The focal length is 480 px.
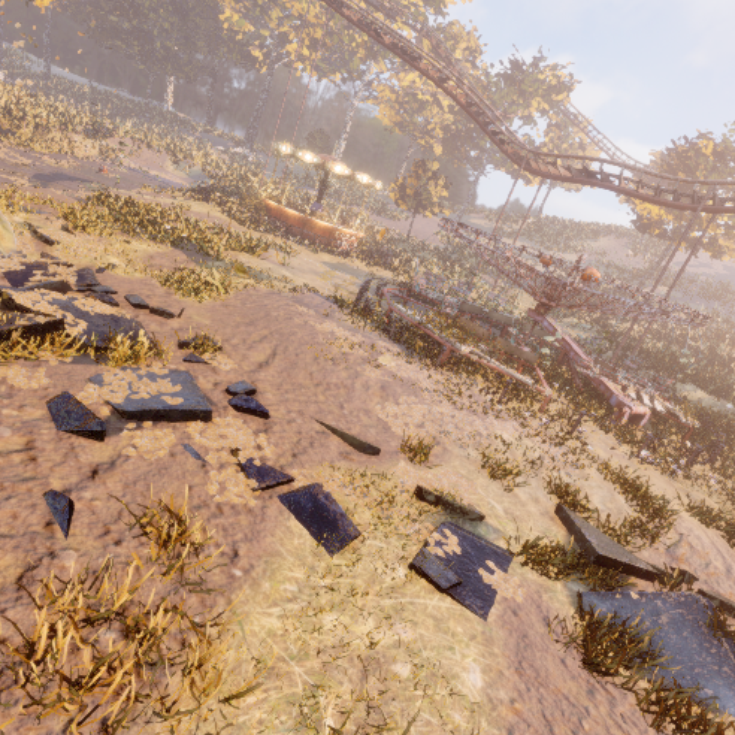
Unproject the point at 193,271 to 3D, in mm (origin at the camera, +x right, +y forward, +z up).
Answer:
(-5090, 13810, 2803)

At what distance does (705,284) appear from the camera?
5302 cm

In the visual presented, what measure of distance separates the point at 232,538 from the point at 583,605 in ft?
16.0

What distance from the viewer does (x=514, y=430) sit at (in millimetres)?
11395

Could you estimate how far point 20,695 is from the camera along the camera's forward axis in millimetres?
3435

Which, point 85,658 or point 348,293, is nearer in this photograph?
point 85,658

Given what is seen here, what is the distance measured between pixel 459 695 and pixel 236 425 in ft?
16.4

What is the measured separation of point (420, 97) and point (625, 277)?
116 ft

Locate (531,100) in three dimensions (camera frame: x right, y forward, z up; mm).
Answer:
(18730, 55623, 30659)

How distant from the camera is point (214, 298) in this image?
1339 centimetres

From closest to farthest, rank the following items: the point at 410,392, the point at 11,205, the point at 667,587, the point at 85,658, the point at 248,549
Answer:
the point at 85,658, the point at 248,549, the point at 667,587, the point at 410,392, the point at 11,205

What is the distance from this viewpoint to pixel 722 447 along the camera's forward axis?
14773 millimetres

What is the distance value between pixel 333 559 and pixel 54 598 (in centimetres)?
293

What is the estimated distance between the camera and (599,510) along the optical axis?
9.60 metres

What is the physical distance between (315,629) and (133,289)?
33.2 ft

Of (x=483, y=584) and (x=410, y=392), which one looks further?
(x=410, y=392)

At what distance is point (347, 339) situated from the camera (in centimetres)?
1316

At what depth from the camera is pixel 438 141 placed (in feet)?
243

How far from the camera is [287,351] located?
1129 centimetres

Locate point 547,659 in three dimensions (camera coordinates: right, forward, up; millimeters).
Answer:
(2100, 5647, -3424)

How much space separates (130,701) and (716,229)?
159 ft

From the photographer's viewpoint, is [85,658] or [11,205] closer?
[85,658]

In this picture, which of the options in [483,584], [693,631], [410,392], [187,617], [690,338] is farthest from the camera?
[690,338]
